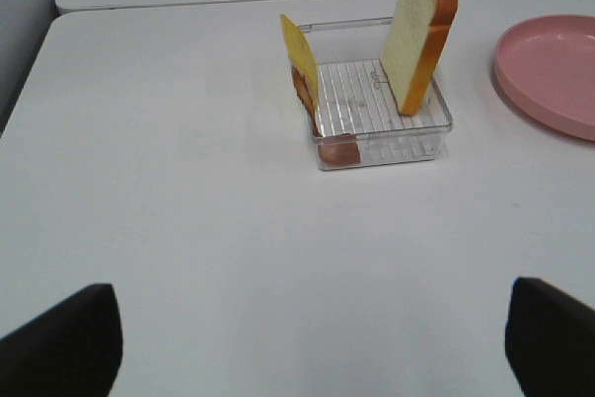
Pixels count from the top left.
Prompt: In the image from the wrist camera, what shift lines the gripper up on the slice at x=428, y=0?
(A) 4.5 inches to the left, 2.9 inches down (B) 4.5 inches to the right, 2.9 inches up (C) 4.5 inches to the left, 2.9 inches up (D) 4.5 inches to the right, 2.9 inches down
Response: B

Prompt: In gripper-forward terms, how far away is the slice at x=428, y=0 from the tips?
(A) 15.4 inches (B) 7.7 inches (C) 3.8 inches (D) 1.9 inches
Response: A

